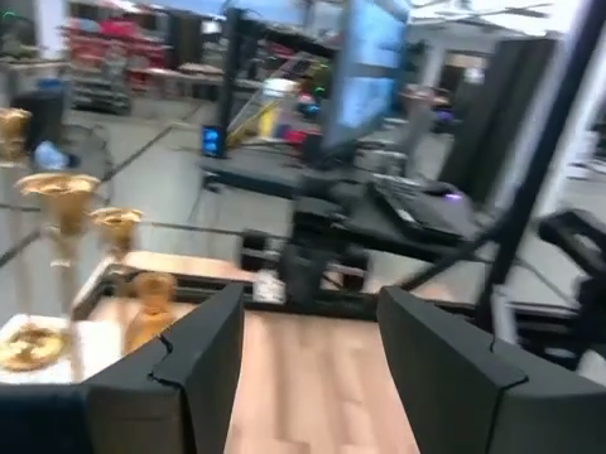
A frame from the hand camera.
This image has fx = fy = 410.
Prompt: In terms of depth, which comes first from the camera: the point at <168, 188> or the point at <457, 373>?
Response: point at <457, 373>

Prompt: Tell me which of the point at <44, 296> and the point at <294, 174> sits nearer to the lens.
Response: point at <294, 174>

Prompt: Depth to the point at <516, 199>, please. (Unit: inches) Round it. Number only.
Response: 28

